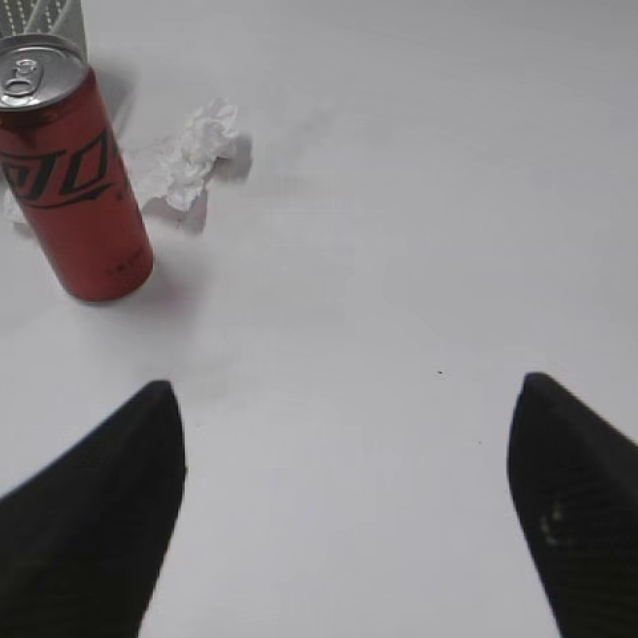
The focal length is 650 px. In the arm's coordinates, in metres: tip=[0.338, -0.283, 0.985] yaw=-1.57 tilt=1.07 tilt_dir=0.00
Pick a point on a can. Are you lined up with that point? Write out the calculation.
Can: pixel (31, 92)
Going straight down, the gripper lands at: (350, 637)
Offset right in the picture ≈ -0.131 m
Offset up in the picture ≈ 0.186 m
Picture right, in the arm's axes = (cos(yaw), sin(yaw)) = (cos(-1.57), sin(-1.57)) = (0.001, -1.000)
Picture up, in the arm's axes = (-sin(yaw), cos(yaw)) = (1.000, 0.001)
Move = offset right × picture right + offset up × picture up = -0.131 × (0.001, -1.000) + 0.186 × (1.000, 0.001) = (0.186, 0.131) m
New position = tip + move = (0.338, -0.283) + (0.186, 0.131) = (0.524, -0.152) m
Length of the move = √(0.186² + 0.131²) = 0.228 m
Lined up (within 0.02 m)? 0.228 ≥ 0.02, so no
